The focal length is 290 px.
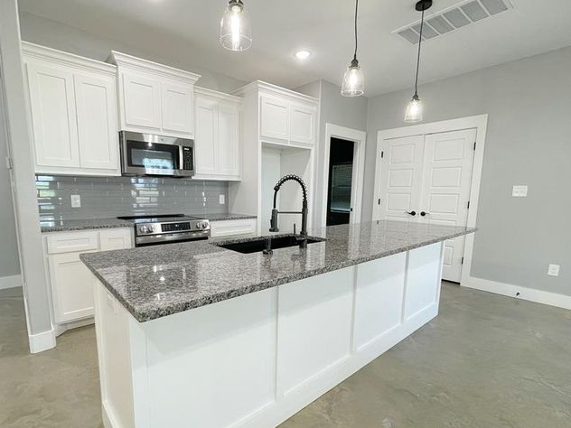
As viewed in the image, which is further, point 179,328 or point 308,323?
point 308,323

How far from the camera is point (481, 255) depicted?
3973 mm

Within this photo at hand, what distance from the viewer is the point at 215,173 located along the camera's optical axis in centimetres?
357

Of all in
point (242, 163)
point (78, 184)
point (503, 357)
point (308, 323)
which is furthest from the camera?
point (242, 163)

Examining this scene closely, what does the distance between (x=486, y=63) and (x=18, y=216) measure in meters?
5.03

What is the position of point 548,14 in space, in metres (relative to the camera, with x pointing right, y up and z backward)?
(2.23, 1.69, -2.83)

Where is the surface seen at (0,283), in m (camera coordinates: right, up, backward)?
(-3.52, -0.86, -3.18)

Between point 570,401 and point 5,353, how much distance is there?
12.8 ft

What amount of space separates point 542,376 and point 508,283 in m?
1.89

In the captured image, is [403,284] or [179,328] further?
[403,284]

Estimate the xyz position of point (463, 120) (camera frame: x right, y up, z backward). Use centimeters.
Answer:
(227, 119, -409)

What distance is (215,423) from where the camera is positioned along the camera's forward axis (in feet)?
3.97

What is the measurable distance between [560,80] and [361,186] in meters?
2.48

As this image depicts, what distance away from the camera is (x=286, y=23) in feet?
9.12

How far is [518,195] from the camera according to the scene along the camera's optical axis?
3727 millimetres

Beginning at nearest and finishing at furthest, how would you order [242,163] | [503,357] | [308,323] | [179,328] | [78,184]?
1. [179,328]
2. [308,323]
3. [503,357]
4. [78,184]
5. [242,163]

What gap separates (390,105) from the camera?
4.75 metres

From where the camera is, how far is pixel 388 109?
15.7 ft

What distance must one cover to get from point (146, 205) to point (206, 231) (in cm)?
85

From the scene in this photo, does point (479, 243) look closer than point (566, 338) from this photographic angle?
No

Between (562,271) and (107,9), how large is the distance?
5.23m

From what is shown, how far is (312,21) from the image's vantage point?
2762mm

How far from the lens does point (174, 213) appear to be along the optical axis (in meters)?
3.51
